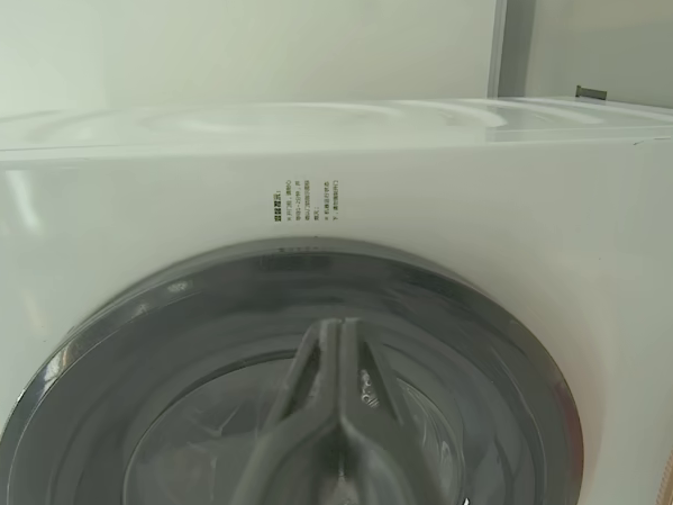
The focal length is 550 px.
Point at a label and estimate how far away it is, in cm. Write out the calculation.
Pixel: (302, 198)
Endpoints: (272, 200), (339, 200)
Size in the image = 339 - 272 = 67 px
True size: about 4.9 cm
Distance from the camera = focal length * true size / size in the image = 550 * 4.9 / 67 = 40.2 cm
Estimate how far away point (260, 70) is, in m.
0.937
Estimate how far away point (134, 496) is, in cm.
47.4
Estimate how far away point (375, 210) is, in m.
0.410
